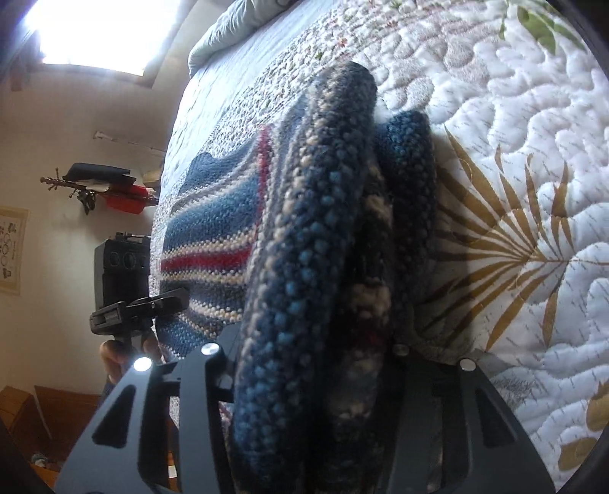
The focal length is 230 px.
From the viewpoint of this photo, pixel (x=466, y=190) is 9 centimetres away.
The straight-line distance between pixel (x=160, y=126) and pixel (x=130, y=216) is 103 centimetres.
Pixel (x=130, y=216) sits 192 centimetres from the camera.
